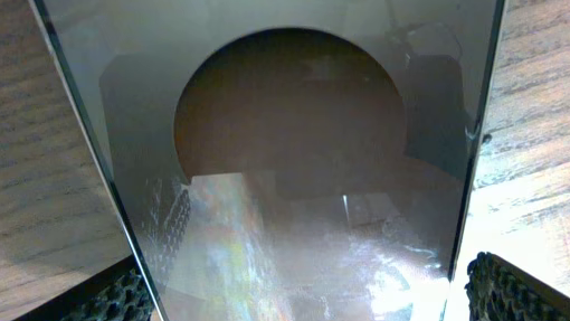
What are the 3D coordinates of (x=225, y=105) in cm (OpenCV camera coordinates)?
(-1.2, -1.2, 7.7)

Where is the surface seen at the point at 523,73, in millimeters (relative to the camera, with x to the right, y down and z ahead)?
(54, -20, 76)

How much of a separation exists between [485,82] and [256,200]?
0.194ft

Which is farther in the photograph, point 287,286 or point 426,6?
point 287,286

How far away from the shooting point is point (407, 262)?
0.10 meters

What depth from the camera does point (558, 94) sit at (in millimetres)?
79

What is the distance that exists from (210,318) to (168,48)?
2.99 inches

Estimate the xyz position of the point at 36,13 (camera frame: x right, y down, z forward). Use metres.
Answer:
(-0.045, -0.027, 0.068)

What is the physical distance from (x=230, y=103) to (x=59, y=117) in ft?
0.12

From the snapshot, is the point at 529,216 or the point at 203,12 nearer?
the point at 203,12

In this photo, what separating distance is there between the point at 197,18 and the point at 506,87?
0.225 ft

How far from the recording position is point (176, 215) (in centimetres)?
9.1

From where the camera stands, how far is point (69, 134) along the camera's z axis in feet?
0.27

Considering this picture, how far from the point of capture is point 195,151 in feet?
0.27

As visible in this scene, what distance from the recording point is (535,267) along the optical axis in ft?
0.36

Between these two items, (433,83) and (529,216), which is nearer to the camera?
(433,83)

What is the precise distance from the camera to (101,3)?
0.07 meters

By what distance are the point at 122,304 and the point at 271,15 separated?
7.2 centimetres

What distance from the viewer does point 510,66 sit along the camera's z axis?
0.07 metres

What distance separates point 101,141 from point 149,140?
0.01m

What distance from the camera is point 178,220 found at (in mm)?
91
